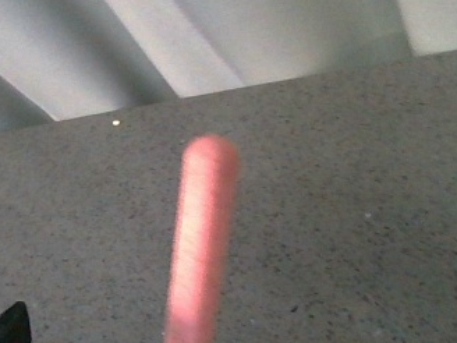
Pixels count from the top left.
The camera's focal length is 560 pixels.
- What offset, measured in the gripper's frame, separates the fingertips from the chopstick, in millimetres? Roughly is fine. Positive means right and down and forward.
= (-8, -1, 0)
